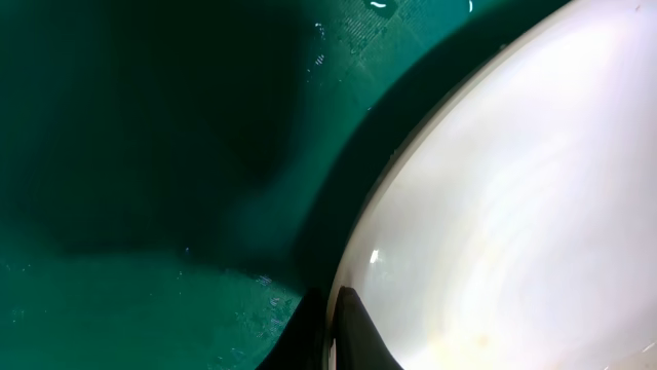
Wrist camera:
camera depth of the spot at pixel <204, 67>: 0.072m
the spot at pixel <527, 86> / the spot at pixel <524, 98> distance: 0.003m
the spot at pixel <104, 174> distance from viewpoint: 0.078m
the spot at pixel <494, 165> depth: 0.091m
